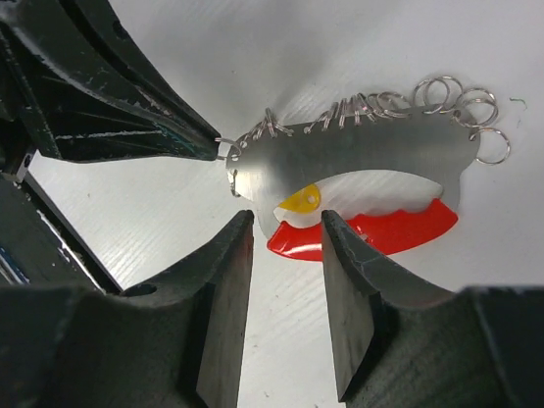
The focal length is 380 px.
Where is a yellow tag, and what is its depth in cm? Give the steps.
Location: (304, 201)
Edges: (288, 209), (319, 194)
Size in the image = √((319 − 288)² + (209 − 194)²) = 34 px
True size ≈ 2.3 cm
Distance from the camera = focal length × true size / size in the image = 380 × 2.3 / 34 = 25.7 cm
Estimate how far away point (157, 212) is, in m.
0.291
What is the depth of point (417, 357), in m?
0.047
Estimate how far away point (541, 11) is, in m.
0.209
